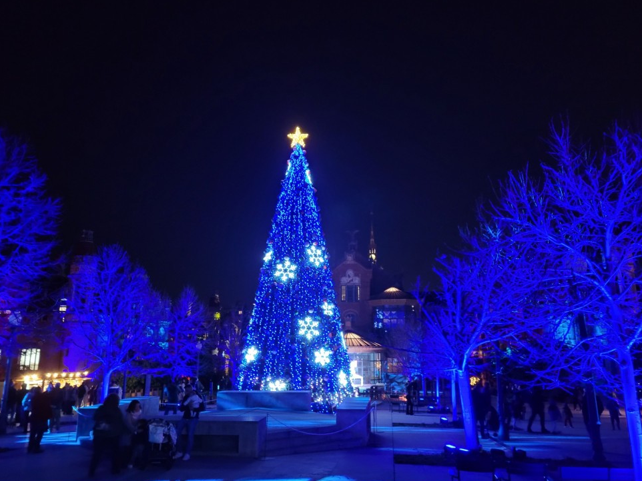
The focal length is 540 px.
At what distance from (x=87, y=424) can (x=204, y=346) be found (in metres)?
29.7

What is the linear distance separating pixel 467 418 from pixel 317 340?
8.09 metres

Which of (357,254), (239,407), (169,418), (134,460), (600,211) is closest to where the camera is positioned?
(600,211)

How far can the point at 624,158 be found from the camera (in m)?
8.87

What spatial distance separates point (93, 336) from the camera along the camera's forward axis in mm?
27696

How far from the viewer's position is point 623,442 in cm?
1624

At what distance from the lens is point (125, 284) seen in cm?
2759

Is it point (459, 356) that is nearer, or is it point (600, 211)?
point (600, 211)

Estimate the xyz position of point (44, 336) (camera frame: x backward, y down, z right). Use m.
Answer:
(-19.76, 3.53, -10.13)

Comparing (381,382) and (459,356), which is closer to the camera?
(459,356)

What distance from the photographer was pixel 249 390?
19.8 m

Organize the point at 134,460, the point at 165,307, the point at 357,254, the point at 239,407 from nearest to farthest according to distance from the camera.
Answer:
the point at 134,460 < the point at 239,407 < the point at 165,307 < the point at 357,254

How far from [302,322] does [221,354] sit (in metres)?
31.5

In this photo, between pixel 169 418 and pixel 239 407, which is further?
pixel 239 407

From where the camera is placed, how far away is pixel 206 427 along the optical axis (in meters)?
12.3

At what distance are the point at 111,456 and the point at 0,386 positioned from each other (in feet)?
82.4

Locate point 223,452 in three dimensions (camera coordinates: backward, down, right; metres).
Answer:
(-12.20, 4.81, -2.20)

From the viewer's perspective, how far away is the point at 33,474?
33.7ft

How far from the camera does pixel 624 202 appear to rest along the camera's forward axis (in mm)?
8584

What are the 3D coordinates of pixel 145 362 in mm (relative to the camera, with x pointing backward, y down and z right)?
(-33608, 7587, -10947)

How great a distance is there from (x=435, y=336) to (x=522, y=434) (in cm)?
539

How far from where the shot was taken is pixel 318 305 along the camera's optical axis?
2049 cm

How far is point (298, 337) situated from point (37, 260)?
30.2 feet
